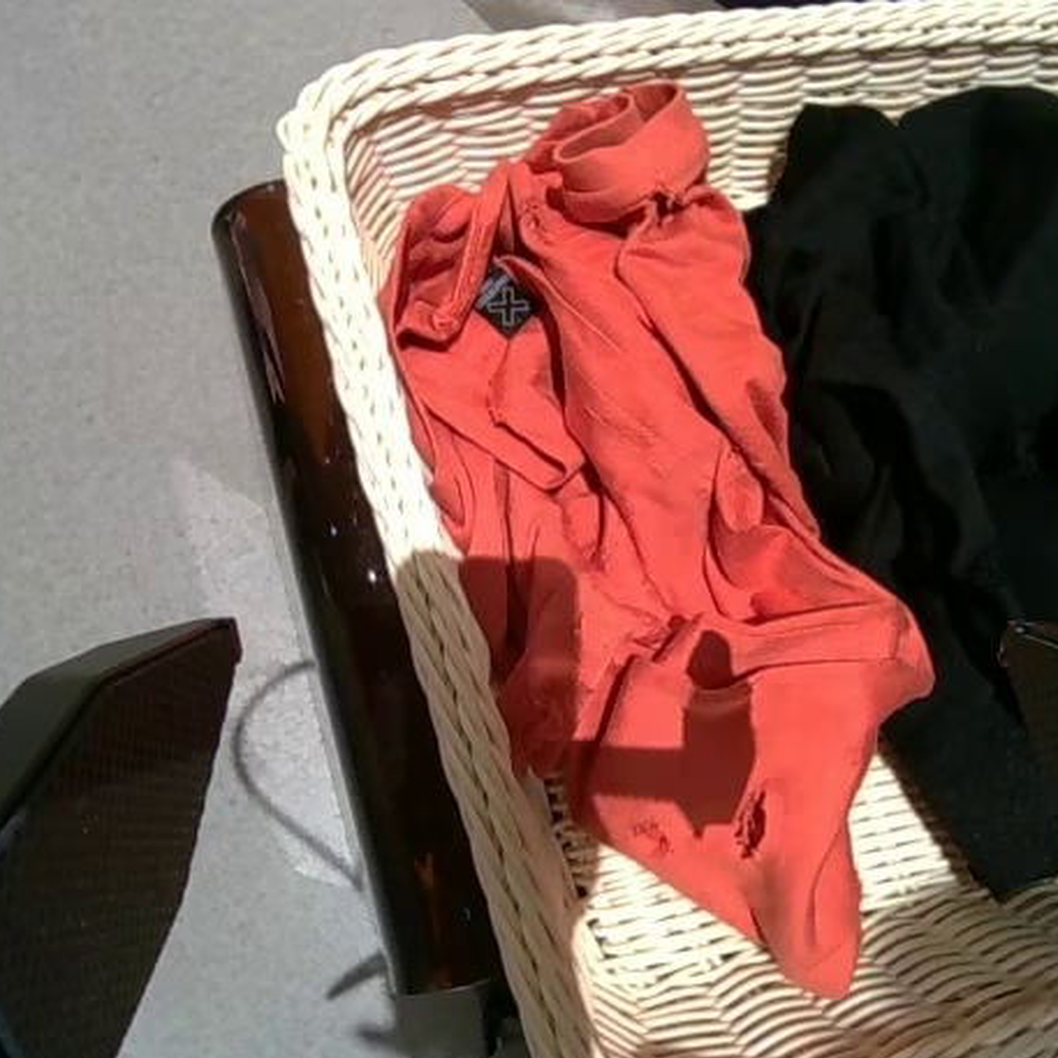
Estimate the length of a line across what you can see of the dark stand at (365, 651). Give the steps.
Actual size ≈ 27.6 cm
Opposite edges: (248, 191), (451, 988)
Size in pixels = √((451 - 248)² + (988 - 191)²) = 822 px
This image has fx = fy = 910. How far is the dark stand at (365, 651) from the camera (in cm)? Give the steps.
Depth = focal length × actual size / size in pixels = 910 × 27.6 / 822 = 30.6 cm
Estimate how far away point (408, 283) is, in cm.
28.5
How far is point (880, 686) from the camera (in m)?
0.233
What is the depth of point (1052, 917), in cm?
28.5
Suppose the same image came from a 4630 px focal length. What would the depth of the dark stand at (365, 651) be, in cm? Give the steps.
Depth = focal length × actual size / size in pixels = 4630 × 27.6 / 822 = 155.5 cm
